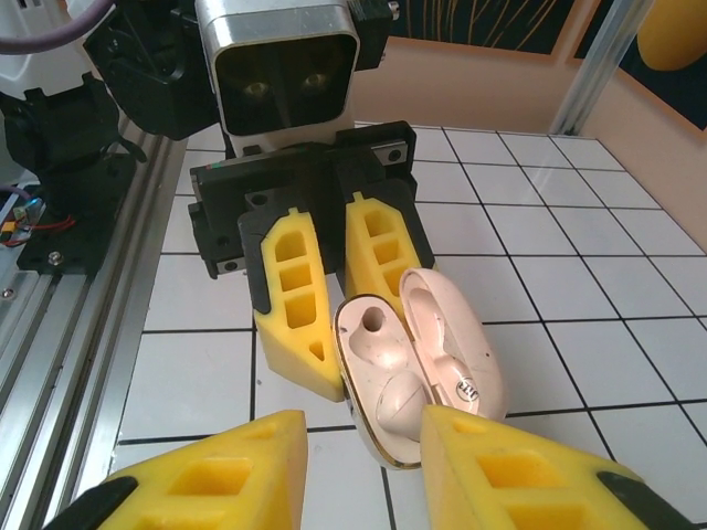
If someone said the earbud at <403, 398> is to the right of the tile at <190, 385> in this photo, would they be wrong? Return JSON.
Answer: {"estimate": "no"}
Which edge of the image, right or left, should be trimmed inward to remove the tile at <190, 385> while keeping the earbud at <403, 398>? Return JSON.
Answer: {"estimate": "left"}
